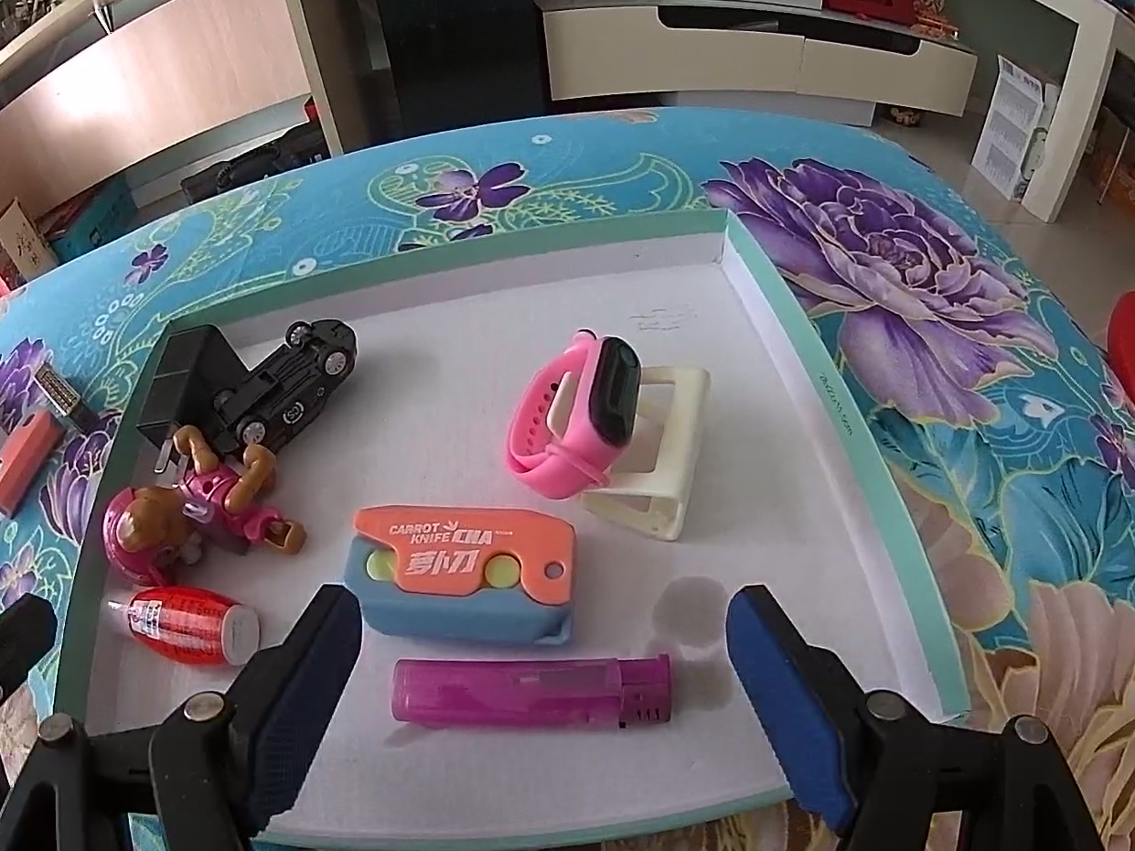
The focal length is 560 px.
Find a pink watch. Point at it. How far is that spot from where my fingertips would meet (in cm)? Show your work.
Where the fingertips would meet: at (544, 598), depth ≈ 12.9 cm
Pink watch: at (570, 428), depth ≈ 15.5 cm
Forward = object depth - fingertip depth = 15.5 - 12.9 = 2.6 cm
Right of the fingertips ≈ 0.7 cm
Down from the fingertips ≈ -4.1 cm
Total distance = √(forward² + right² + down²) = √(2.6² + 0.7² + (-4.1)²) = 4.9 cm
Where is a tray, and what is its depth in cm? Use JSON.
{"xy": [798, 511], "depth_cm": 17.9}
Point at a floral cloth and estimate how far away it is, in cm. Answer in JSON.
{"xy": [991, 358], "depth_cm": 20.7}
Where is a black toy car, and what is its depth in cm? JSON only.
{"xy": [204, 387], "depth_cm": 20.8}
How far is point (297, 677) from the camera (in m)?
0.082
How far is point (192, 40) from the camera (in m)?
0.901
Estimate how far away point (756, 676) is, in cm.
9.2
